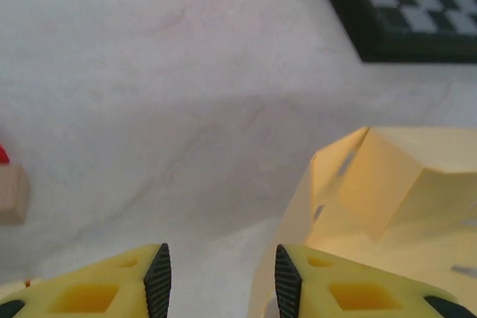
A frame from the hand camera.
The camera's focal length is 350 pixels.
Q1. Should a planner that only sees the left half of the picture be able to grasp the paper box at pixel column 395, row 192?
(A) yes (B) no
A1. B

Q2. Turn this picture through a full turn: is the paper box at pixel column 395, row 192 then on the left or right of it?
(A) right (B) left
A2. A

